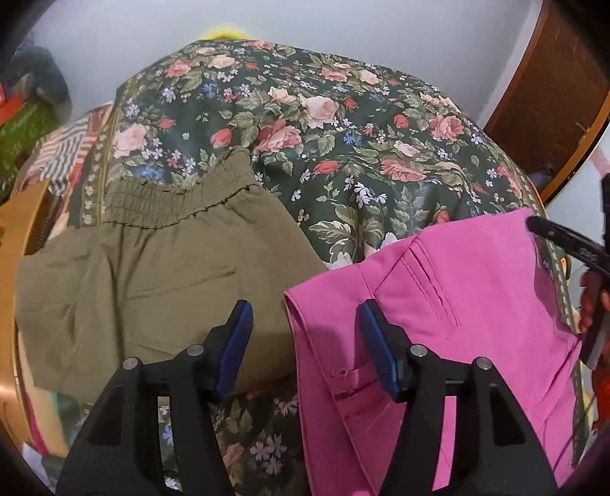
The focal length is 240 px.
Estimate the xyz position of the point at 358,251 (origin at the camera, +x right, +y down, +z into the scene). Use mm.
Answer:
(32, 4, 141)

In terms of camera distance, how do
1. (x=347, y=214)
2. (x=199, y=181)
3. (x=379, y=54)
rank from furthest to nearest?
(x=379, y=54), (x=199, y=181), (x=347, y=214)

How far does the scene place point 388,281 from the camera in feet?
0.354

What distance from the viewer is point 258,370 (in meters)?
0.130

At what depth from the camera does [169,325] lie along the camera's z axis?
0.151m

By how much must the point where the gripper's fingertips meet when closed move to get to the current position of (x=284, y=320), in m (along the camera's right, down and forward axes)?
(-0.013, 0.010, 0.006)

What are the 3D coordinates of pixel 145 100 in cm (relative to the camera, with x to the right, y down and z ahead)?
(-22.9, -20.6, 22.6)

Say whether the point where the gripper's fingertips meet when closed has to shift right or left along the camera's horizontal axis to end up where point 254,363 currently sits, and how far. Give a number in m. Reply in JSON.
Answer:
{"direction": "left", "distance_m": 0.032}

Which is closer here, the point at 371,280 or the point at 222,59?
the point at 371,280

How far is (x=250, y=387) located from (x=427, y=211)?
164 millimetres

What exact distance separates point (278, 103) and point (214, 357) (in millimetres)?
277

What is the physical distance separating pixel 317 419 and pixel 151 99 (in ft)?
1.279

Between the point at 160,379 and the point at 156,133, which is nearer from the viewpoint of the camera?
the point at 160,379

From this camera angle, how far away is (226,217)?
18.1 centimetres

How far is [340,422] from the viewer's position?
86mm

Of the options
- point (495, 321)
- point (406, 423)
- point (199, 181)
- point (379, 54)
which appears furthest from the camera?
point (379, 54)

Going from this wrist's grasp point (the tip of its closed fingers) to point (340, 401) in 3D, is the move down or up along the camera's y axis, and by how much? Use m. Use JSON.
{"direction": "down", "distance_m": 0.037}

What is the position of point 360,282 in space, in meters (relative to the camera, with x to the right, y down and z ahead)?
(0.026, 0.018, 0.109)

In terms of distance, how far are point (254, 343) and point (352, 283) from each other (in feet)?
0.247

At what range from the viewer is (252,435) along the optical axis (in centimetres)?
11.4

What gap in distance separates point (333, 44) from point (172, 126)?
1101mm

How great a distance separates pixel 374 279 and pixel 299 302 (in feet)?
0.123

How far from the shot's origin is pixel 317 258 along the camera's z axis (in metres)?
0.141

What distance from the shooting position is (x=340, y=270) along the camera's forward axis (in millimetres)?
113

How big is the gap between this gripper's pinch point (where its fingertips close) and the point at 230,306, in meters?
0.056

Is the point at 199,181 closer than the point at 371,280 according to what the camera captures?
No

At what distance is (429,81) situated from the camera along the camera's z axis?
112.7 centimetres
